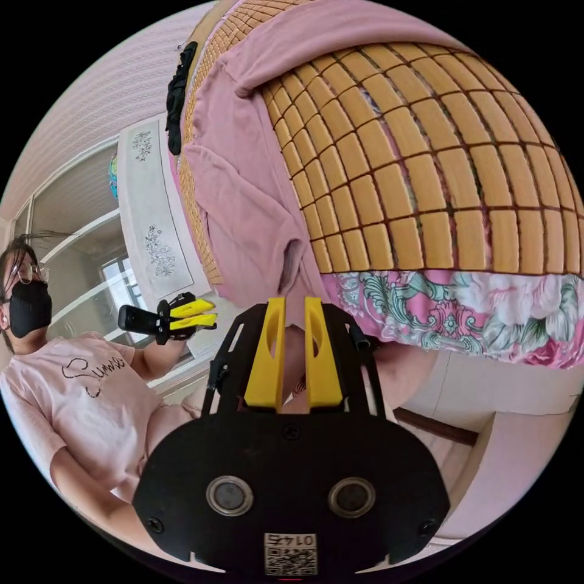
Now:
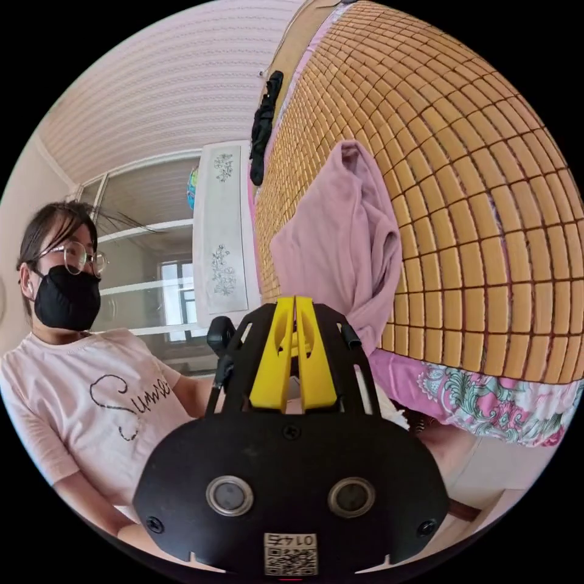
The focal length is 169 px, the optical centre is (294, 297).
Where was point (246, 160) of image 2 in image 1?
[164, 132]
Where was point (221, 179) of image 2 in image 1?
[141, 159]
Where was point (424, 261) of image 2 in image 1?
[308, 171]
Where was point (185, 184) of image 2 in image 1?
[106, 175]
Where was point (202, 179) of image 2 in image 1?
[122, 164]
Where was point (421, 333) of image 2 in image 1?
[322, 244]
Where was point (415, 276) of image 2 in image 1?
[304, 189]
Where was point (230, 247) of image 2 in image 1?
[161, 225]
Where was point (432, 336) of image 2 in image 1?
[332, 244]
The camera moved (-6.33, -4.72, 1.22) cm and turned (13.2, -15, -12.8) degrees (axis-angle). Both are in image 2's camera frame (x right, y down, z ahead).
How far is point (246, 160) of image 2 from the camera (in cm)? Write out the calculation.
Match in image 1: (164, 132)
Lens distortion: too large to triangulate
Estimated depth ~ 134.5 cm
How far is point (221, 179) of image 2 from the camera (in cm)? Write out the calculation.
Match in image 1: (141, 159)
Lens distortion: too large to triangulate
Estimated depth ~ 130.9 cm
